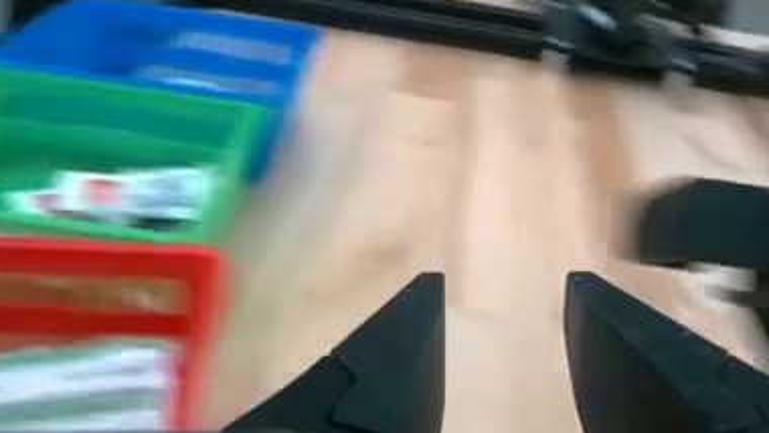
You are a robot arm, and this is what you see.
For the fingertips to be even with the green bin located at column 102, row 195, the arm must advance seven inches.
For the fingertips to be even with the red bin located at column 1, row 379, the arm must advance three inches.
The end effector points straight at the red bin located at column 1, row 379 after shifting six inches to the left and three inches down.
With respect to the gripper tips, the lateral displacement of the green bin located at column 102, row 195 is seven inches to the left.
